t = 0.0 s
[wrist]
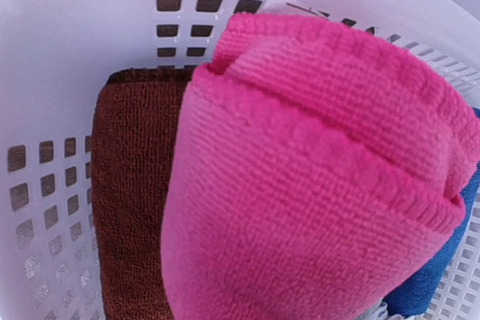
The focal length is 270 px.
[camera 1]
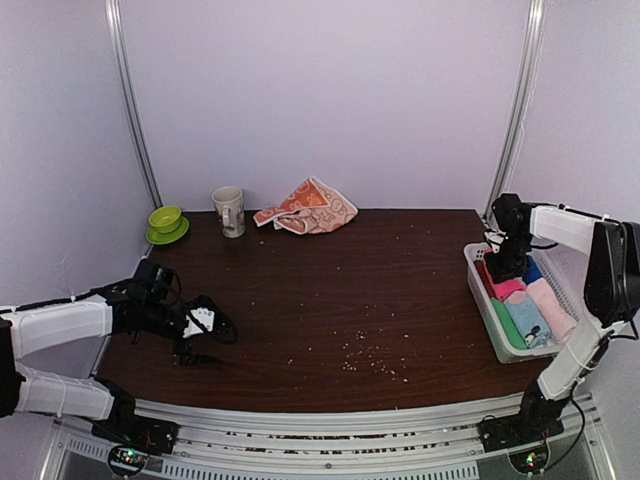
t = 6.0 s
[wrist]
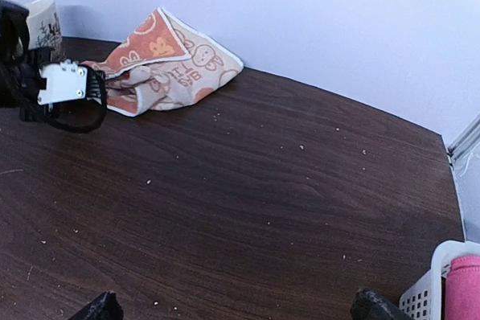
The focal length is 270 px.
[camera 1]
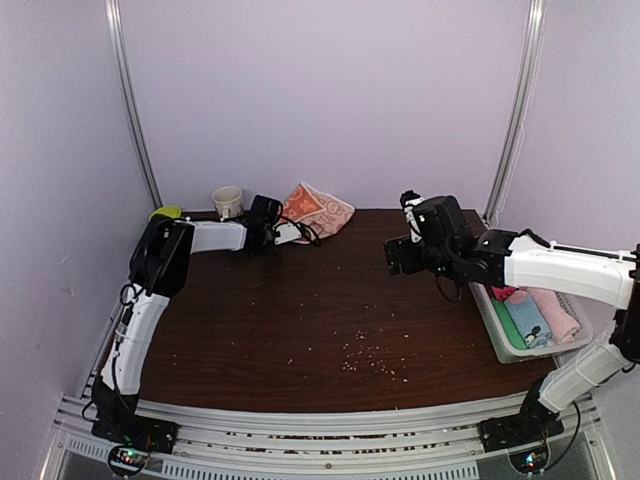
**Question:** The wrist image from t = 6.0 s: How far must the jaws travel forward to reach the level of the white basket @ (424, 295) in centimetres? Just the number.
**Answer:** 8

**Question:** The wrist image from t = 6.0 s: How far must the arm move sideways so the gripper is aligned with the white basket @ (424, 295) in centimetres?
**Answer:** right 20

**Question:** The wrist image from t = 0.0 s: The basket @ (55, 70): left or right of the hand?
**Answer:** left

